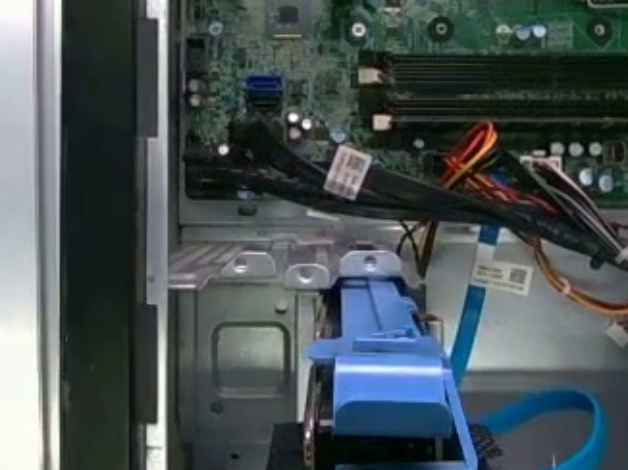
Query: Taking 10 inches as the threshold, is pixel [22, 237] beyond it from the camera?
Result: Yep.
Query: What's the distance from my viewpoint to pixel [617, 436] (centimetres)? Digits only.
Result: 38.3
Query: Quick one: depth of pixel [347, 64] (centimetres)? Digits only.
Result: 35.3
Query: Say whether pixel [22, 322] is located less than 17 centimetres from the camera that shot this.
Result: Nope.
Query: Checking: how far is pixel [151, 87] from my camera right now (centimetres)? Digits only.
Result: 20.2
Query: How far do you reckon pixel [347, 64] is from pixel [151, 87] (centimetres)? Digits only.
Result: 16.7
